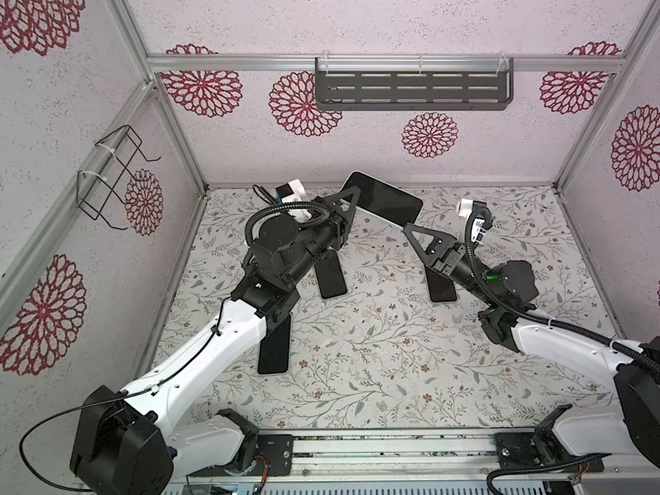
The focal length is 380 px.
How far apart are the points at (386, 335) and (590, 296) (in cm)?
54.6
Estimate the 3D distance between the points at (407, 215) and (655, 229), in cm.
64.5
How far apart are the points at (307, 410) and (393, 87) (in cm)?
78.2
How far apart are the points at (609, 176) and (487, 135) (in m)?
0.352
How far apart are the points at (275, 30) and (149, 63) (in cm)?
32.5
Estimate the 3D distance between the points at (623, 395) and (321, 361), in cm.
60.5
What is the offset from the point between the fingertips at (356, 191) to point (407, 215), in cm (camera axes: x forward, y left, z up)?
-2.2, -9.1, -4.5
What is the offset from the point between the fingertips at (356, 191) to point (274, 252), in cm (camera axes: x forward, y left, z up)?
-17.8, 10.9, -9.8
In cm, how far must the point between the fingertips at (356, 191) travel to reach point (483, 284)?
27.6
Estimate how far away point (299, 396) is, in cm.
83.4
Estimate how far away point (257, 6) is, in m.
0.854
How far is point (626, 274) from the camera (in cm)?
99.2
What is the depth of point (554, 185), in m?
1.269
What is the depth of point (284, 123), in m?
1.102
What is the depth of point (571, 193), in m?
1.251
